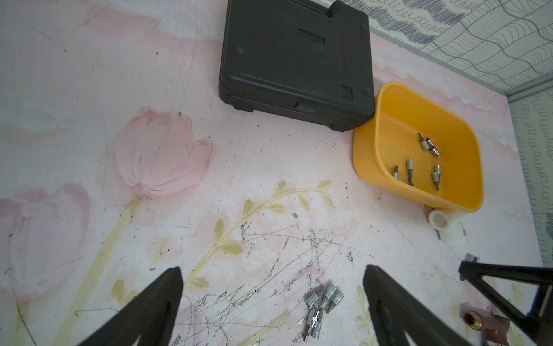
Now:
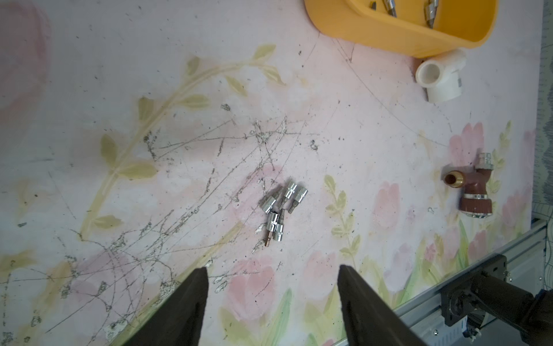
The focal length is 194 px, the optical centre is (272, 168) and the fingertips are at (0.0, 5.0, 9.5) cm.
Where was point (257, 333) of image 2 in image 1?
out of view
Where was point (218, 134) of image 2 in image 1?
[286, 233]
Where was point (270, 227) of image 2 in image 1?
[311, 322]
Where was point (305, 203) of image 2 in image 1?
[339, 307]
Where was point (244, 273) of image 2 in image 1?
out of view
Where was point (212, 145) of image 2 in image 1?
[281, 240]
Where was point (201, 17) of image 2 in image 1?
[291, 159]
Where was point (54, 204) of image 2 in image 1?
[175, 259]
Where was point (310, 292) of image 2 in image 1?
out of view
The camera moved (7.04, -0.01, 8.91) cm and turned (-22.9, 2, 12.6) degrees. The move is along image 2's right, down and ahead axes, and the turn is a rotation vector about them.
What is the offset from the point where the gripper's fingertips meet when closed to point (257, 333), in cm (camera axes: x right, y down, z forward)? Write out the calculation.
Match in image 1: out of view, so can't triangulate
Depth ~ 23.2 cm
Right of the camera ~ -1.9 cm
Down from the camera ~ 18.5 cm
Offset = (right, down, depth) - fingertips = (-1.9, 18.5, 23.2) - (0.0, 5.0, 9.5) = (-1.9, 13.5, 13.7) cm
Would closing now pinch that exact spot? no
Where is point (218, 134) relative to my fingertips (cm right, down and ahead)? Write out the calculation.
Match in image 1: (286, 233)
Lens distortion: small
Without the rotation = (286, 233) rotated by (22.9, -2, -12.6) degrees = (284, 150)
Disparity in x = 284 - 218 = 66 px
Pixels from centre = 284 - 272 = 12 px
Depth = (focal length * move right - pixels from centre * move ahead) / disparity = (194 * 7.04 - 12 * 8.91) / 66 = (1365.76 - 106.92) / 66 = 1258.84 / 66 = 19.1 cm
Right of the camera ~ -5.4 cm
Down from the camera ~ -3.2 cm
Offset = (right, down, depth) - fingertips = (-5.4, -3.2, 19.1) - (0.0, 5.0, 9.5) = (-5.4, -8.2, 9.6) cm
Would closing now pinch that exact spot? no
